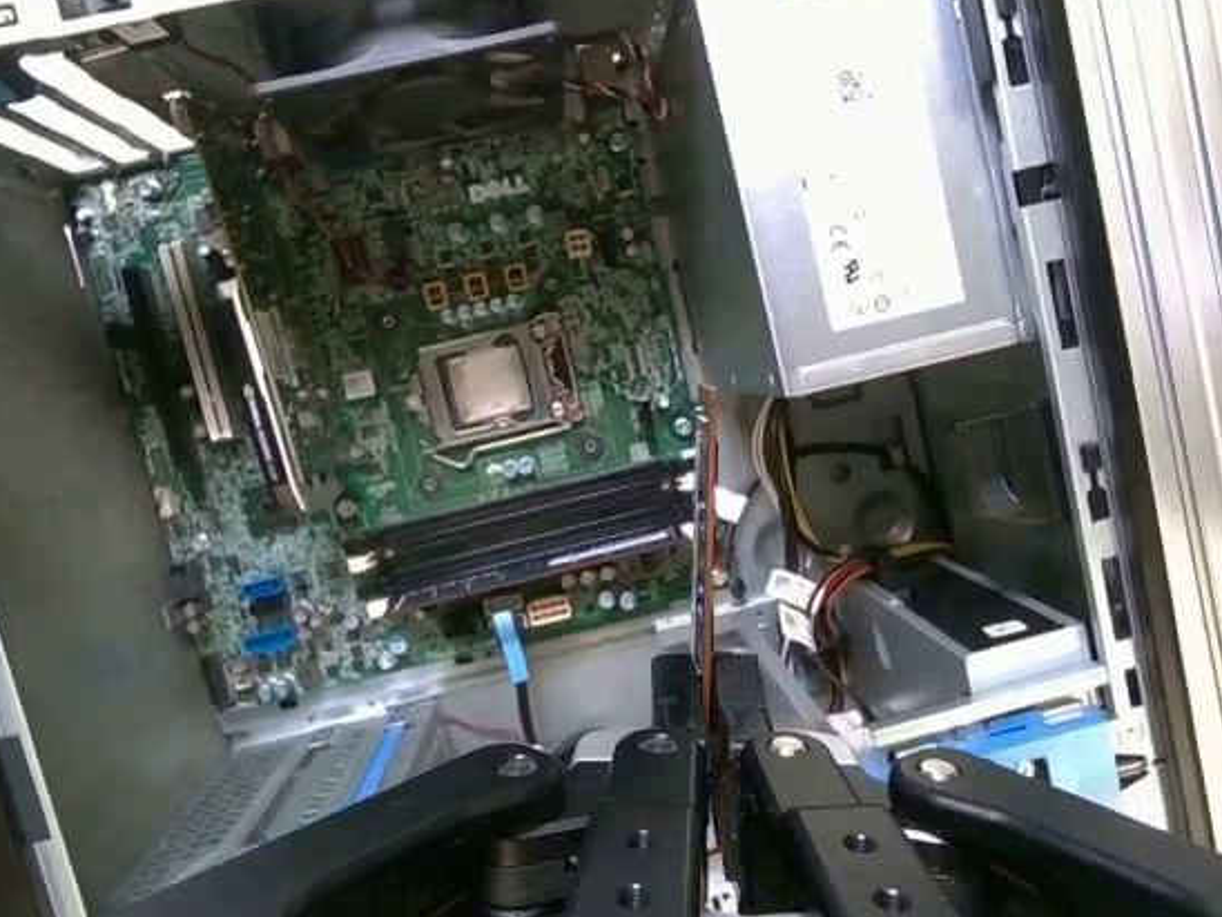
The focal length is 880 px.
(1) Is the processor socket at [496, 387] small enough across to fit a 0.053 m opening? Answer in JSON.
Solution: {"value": false}
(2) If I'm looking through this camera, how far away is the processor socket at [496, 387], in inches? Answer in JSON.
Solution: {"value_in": 15.5}
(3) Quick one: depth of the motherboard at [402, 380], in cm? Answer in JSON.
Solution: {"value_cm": 39.6}
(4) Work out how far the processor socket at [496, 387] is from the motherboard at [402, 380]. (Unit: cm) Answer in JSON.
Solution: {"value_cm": 4.2}
